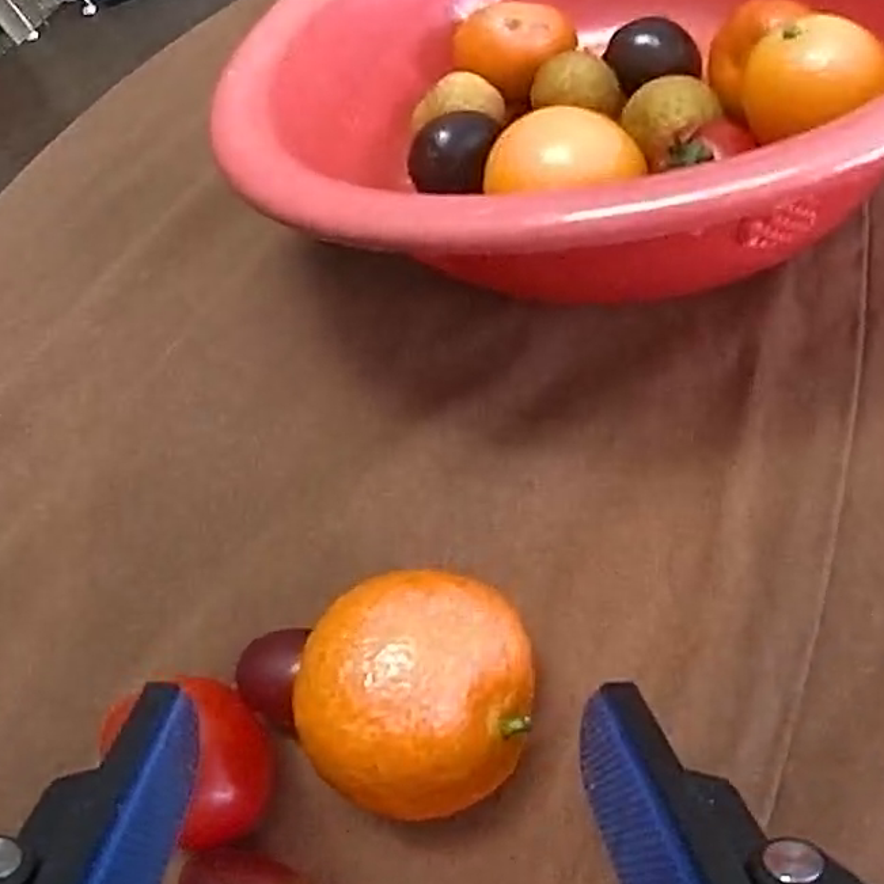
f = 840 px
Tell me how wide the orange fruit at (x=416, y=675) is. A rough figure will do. 4 centimeters
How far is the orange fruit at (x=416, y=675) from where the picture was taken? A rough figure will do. 12 centimeters
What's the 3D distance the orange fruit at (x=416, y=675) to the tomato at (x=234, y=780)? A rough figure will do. 4 centimeters
